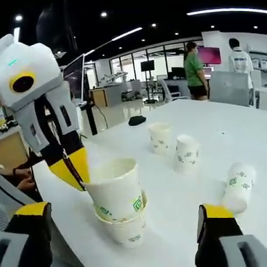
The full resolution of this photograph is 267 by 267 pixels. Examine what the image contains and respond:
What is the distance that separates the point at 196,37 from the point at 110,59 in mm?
3636

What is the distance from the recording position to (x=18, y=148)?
1.413 m

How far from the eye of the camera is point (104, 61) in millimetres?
5383

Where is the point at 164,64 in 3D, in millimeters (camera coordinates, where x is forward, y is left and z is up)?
(5292, -1262, 2753)

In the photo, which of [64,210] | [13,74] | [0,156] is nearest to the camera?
[13,74]

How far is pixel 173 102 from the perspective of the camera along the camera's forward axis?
3.721 ft

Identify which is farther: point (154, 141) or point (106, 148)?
point (106, 148)

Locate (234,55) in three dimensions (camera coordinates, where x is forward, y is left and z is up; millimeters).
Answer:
(1638, -1608, 1237)

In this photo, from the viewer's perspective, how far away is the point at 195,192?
0.917 feet

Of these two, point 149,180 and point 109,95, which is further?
point 109,95

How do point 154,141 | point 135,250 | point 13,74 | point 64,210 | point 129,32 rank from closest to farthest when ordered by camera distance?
1. point 13,74
2. point 135,250
3. point 64,210
4. point 154,141
5. point 129,32

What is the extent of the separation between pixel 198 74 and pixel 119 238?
2.416 meters

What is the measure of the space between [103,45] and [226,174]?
17.948ft

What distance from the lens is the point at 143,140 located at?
0.561 m

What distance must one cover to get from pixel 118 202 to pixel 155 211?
0.483 ft

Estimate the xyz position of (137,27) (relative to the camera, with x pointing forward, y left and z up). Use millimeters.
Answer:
(3586, -172, 3245)

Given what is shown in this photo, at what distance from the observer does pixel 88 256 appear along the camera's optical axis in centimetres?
16.8

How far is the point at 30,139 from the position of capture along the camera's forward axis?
0.143 meters

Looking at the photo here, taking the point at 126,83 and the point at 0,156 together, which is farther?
the point at 126,83

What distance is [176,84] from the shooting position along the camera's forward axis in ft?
13.642

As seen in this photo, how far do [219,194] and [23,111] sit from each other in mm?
377

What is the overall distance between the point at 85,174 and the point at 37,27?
1198 millimetres

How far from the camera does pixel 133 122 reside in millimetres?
736
